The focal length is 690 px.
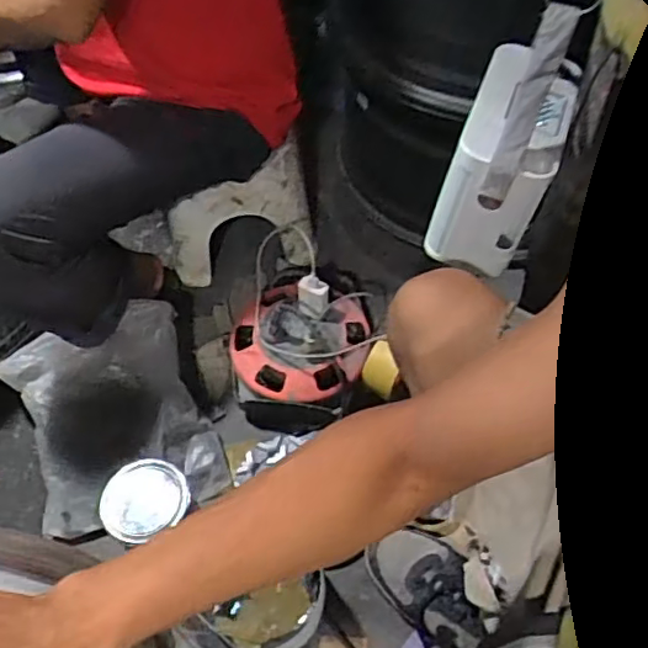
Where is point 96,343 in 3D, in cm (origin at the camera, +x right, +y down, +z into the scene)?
(-31.6, 2.7, 95.7)

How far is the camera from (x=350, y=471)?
1.431 feet

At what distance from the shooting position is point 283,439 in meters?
0.949

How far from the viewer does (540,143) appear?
0.677m

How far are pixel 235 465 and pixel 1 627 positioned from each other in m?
0.580

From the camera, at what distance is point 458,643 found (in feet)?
2.538

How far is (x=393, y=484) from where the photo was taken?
17.49 inches

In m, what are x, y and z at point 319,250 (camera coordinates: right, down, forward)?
(-0.007, -0.121, 1.136)

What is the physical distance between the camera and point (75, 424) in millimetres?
920

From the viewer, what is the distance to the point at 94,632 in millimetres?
378

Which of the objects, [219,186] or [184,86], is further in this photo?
[219,186]

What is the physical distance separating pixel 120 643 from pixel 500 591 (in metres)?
0.396

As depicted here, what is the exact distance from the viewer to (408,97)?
91.4 cm

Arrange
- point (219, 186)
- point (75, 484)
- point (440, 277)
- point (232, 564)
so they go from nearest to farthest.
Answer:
1. point (232, 564)
2. point (440, 277)
3. point (75, 484)
4. point (219, 186)

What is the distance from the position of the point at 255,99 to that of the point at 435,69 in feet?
0.753

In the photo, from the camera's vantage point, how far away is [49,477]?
913 millimetres

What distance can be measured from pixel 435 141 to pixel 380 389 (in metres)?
0.349

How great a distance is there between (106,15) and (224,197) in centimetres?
33.3

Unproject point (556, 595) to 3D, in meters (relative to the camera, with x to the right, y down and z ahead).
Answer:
(0.178, 0.208, 0.528)

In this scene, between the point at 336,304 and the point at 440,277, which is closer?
the point at 440,277

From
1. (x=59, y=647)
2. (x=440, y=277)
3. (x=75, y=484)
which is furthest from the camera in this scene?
(x=75, y=484)

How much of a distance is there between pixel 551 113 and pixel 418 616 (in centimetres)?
58.0

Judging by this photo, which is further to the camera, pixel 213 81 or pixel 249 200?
pixel 249 200
